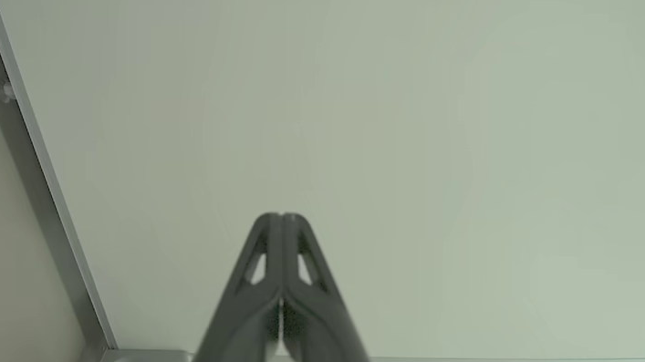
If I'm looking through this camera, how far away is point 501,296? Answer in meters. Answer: approx. 0.788m
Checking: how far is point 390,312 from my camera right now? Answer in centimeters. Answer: approx. 81.9cm
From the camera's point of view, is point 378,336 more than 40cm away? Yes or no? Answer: yes
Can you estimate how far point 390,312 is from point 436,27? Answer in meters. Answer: approx. 0.494m
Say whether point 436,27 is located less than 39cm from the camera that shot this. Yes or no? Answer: no
